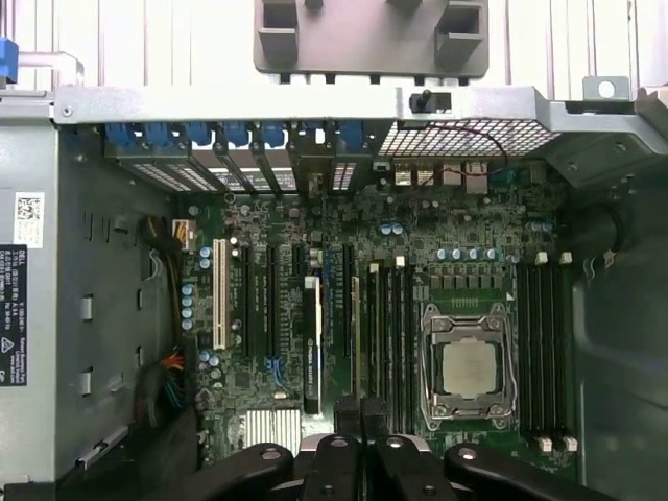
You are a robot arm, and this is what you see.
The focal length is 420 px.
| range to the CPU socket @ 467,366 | 33 centimetres. |
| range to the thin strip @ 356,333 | 34 centimetres. |
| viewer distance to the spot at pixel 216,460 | 33 centimetres. |
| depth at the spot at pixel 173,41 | 36 centimetres. |
